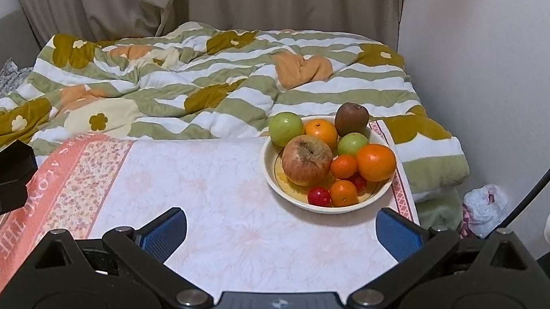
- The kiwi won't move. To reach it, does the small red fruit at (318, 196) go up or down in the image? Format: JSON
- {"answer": "up"}
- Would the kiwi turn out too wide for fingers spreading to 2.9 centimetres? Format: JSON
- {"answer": true}
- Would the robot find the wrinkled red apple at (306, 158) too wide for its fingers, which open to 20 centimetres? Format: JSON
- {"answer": false}
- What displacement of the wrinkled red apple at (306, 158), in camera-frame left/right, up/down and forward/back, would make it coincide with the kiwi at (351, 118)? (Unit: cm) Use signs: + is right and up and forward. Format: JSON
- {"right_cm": 7.6, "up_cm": 5.8, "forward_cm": 6.1}
